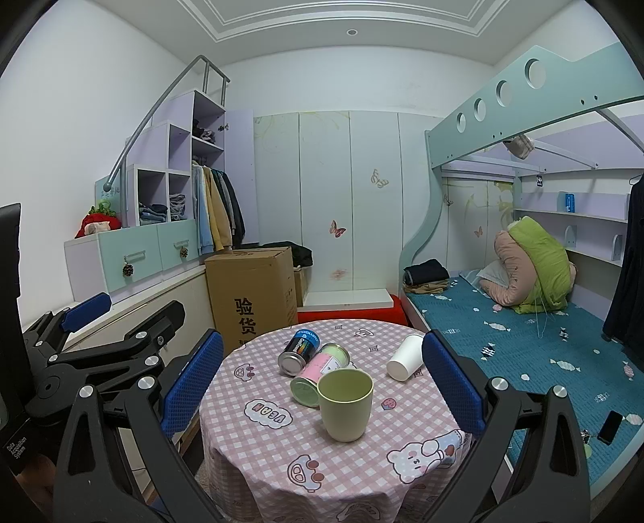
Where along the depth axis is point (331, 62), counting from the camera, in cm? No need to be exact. 166 cm
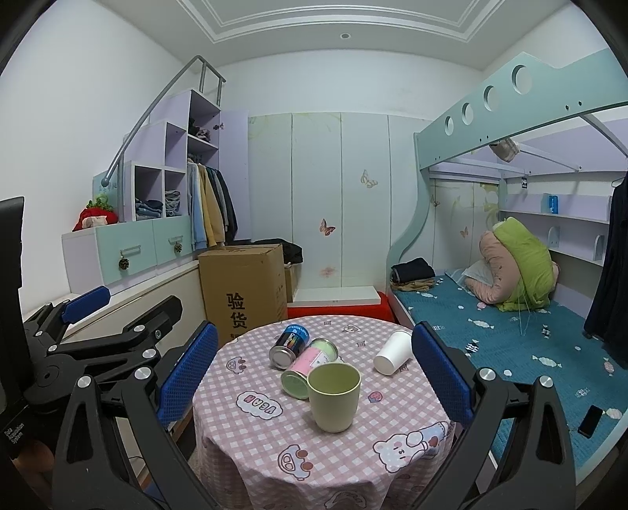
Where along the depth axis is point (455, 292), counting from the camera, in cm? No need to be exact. 157 cm
